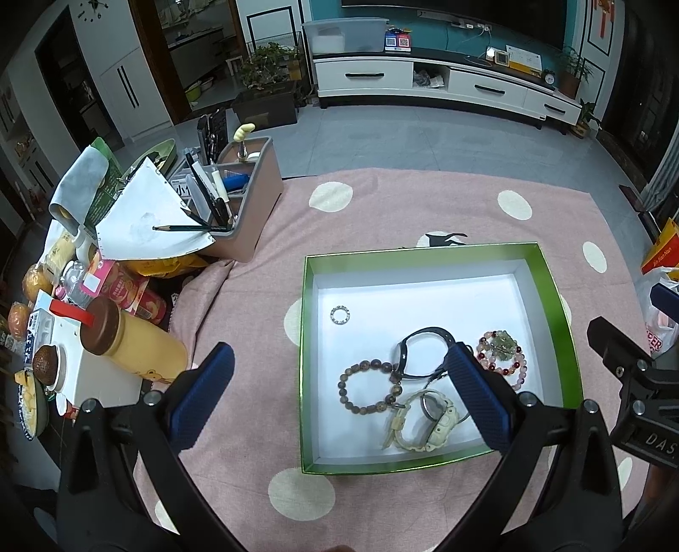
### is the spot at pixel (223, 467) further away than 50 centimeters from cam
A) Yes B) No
B)

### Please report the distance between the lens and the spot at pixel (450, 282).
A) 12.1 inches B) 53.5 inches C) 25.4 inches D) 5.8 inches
A)

